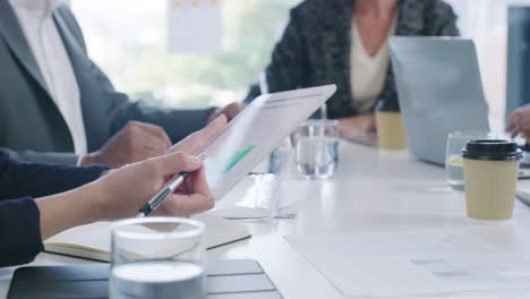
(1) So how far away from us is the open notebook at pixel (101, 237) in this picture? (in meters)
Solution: 1.422 meters or so.
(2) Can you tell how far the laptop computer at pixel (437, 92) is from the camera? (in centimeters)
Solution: Roughly 200.4 centimeters.
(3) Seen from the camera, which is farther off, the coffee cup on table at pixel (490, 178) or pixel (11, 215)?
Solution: My answer is the coffee cup on table at pixel (490, 178).
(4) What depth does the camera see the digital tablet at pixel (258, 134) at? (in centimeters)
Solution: Depth: 148.3 centimeters.
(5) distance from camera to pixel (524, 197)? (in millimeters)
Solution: Approximately 1658 millimeters.
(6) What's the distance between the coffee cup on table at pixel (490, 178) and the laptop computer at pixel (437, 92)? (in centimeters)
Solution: Around 47.5 centimeters, point to point.
